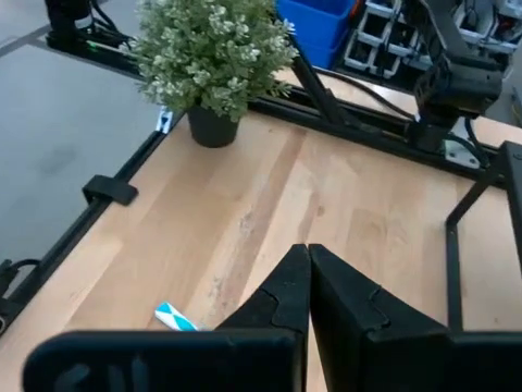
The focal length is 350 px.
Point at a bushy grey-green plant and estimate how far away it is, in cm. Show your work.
Location: (210, 49)
Endpoints: (137, 60), (291, 60)
Apparent span = 291 - 137 = 154 px
True span ≈ 17.2 cm
Depth = focal length * true span / apparent span = 350 * 17.2 / 154 = 39.1 cm
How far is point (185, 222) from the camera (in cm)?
41.0
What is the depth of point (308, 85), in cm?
49.8
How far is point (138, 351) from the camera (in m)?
0.035
